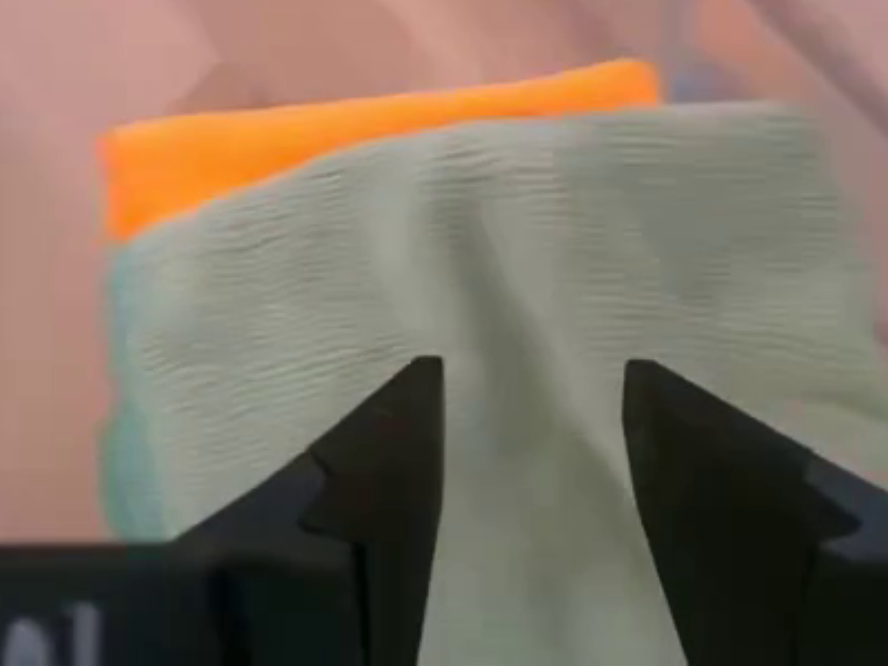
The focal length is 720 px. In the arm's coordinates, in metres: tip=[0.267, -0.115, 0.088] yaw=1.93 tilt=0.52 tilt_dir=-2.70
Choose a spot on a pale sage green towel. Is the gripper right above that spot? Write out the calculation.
Pale sage green towel: at (505, 289)
Going straight down, the gripper lands at: (540, 381)
Error right in the image: about -0.007 m
Error up in the image: about 0.019 m
Image right, in the arm's axes = (cos(yaw), sin(yaw)) = (cos(1.93), sin(1.93)) = (-0.352, 0.936)
Image up, in the arm's axes = (-sin(yaw), cos(yaw)) = (-0.936, -0.352)
Move = error right * image right + error up * image up = -0.007 * (-0.352, 0.936) + 0.019 * (-0.936, -0.352) = (-0.015, -0.013) m
Goal = tip + move = (0.267, -0.115) + (-0.015, -0.013) = (0.252, -0.128) m
Distance to move = sqrt((-0.015)^2 + (-0.013)^2) = 0.01985 m
Lined up (within 0.02 m)? 0.01985 < 0.02, so yes
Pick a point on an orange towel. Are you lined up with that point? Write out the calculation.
Orange towel: at (347, 120)
Going straight down, the gripper lands at: (540, 381)
Error right in the image: about -0.047 m
Error up in the image: about 0.065 m
Image right, in the arm's axes = (cos(yaw), sin(yaw)) = (cos(1.93), sin(1.93)) = (-0.352, 0.936)
Image up, in the arm's axes = (-sin(yaw), cos(yaw)) = (-0.936, -0.352)
Move = error right * image right + error up * image up = -0.047 * (-0.352, 0.936) + 0.065 * (-0.936, -0.352) = (-0.044, -0.067) m
Goal = tip + move = (0.267, -0.115) + (-0.044, -0.067) = (0.223, -0.182) m
Distance to move = sqrt((-0.044)^2 + (-0.067)^2) = 0.080 m
Lined up (within 0.02 m)? 0.080 >= 0.02, so no
